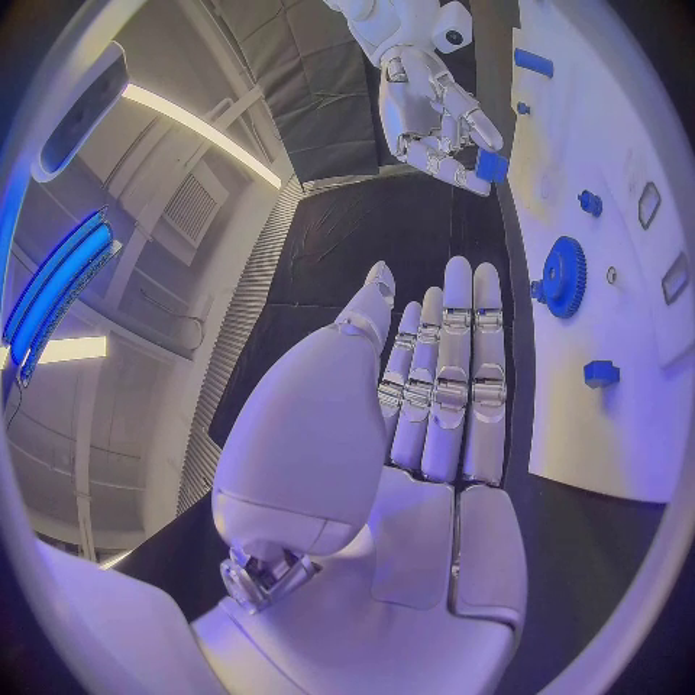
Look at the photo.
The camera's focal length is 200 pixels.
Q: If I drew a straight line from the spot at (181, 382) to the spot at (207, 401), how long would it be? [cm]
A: ~54.5 centimetres
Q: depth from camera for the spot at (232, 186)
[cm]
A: 172.4 centimetres, roughly.
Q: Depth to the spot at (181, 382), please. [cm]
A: Estimated at 147.4 centimetres.
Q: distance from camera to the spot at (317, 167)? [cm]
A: Around 113.6 centimetres.
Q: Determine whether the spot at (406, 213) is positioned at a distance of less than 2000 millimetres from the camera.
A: Yes.
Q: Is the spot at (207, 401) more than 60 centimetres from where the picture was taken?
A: Yes.
